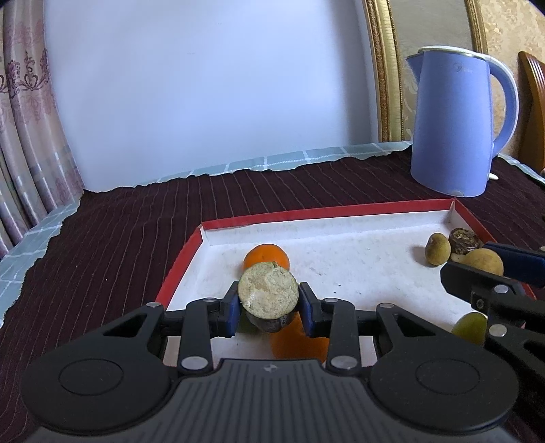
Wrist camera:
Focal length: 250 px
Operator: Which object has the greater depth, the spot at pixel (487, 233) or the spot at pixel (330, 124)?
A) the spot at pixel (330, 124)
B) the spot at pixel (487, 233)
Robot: A
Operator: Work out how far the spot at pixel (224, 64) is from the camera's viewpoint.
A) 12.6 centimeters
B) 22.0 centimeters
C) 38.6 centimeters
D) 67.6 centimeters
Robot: D
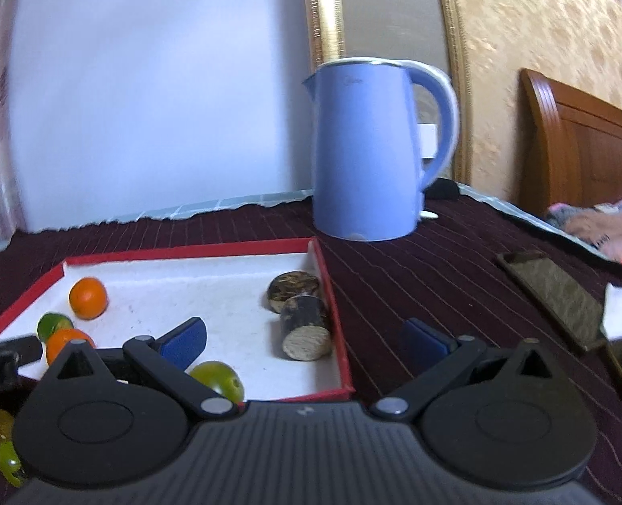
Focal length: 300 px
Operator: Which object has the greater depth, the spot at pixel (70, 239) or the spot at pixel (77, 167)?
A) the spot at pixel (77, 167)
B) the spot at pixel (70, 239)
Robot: A
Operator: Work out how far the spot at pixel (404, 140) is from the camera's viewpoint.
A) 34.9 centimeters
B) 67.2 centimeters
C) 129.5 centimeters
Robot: A
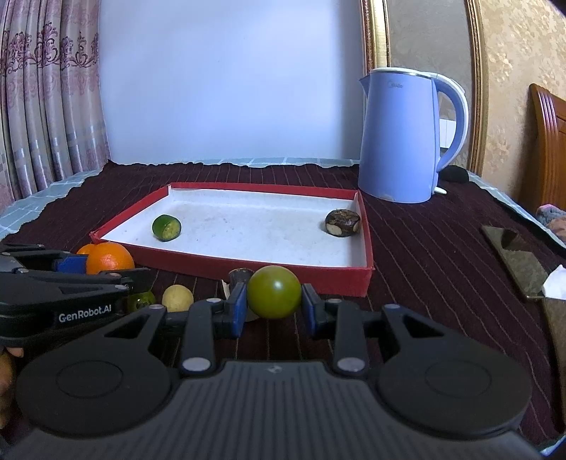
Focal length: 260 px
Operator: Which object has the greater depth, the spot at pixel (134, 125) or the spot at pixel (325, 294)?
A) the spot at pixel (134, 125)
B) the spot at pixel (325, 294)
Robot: A
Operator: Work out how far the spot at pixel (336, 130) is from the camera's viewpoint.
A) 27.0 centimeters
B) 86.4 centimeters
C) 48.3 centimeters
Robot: B
